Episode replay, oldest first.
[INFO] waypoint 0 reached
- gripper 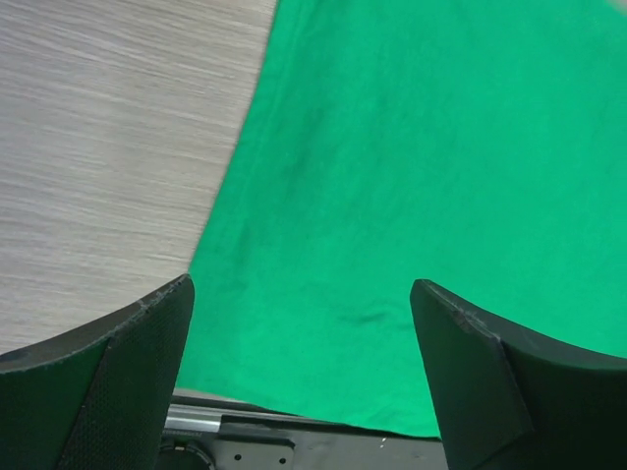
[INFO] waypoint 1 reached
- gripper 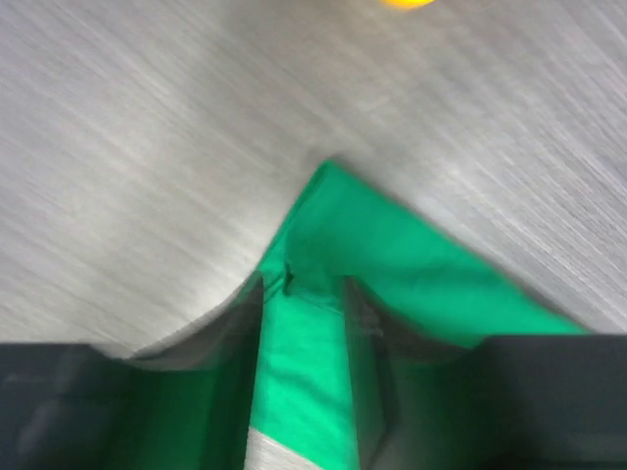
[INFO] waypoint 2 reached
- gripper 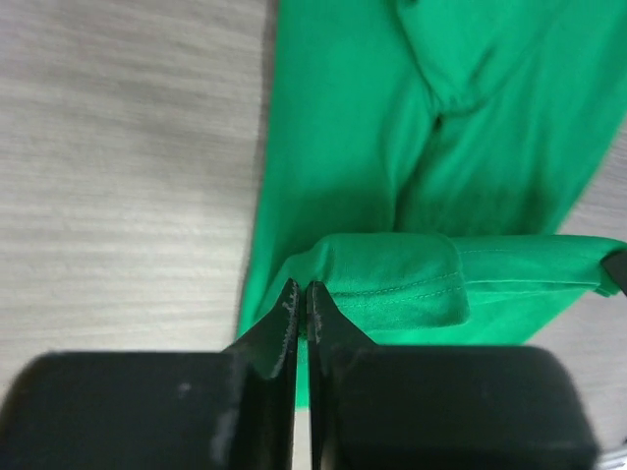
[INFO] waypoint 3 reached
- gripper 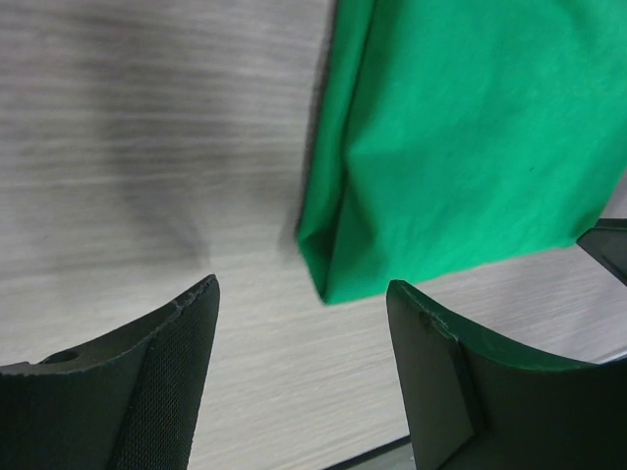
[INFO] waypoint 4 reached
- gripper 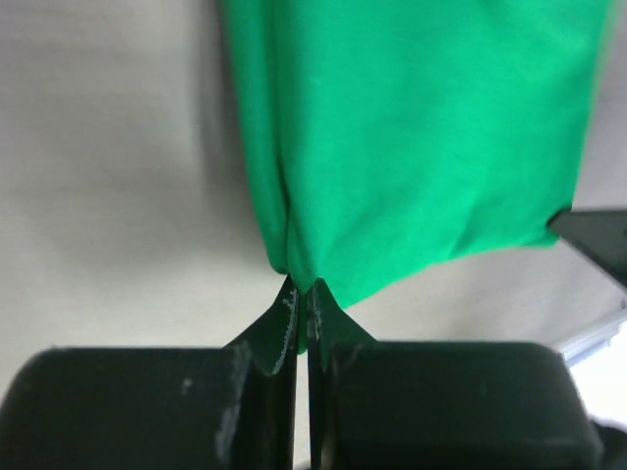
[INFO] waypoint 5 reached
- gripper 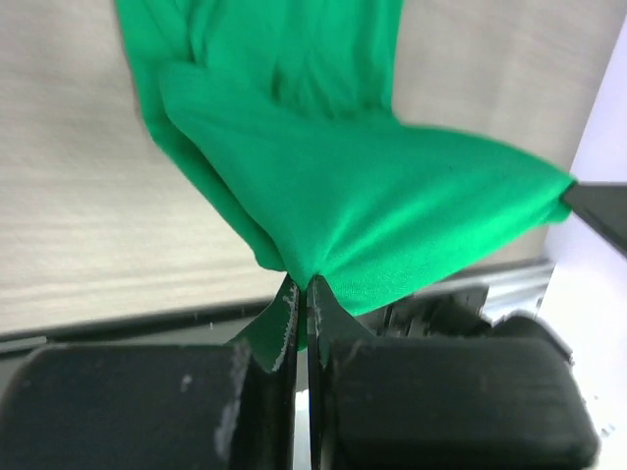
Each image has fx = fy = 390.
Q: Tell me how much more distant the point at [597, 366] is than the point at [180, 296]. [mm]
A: 333 mm
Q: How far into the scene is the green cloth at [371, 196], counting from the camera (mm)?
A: 177 mm
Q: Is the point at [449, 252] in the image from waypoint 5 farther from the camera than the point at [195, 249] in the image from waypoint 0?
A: No
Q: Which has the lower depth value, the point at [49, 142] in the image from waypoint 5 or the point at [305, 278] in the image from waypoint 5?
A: The point at [305, 278] in the image from waypoint 5
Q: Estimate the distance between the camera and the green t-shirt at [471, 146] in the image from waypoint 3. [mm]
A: 166 mm
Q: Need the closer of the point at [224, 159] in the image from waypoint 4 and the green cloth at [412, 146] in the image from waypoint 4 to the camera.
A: The point at [224, 159] in the image from waypoint 4
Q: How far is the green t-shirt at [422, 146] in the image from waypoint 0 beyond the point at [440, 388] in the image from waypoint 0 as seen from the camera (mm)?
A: 208 mm
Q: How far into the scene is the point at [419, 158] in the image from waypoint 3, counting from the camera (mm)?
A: 158 mm
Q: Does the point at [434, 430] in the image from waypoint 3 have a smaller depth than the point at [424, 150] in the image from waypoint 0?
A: Yes
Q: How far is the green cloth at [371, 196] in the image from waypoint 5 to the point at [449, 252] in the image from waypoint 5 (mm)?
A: 58 mm
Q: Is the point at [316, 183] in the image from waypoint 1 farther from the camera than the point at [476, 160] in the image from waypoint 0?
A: No
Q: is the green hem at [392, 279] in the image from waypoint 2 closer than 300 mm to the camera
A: Yes
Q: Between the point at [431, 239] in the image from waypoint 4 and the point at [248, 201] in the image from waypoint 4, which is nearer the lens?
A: The point at [248, 201] in the image from waypoint 4
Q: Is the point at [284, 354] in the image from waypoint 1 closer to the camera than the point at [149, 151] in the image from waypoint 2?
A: No
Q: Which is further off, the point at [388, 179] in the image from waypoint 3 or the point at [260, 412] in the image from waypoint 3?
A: The point at [260, 412] in the image from waypoint 3
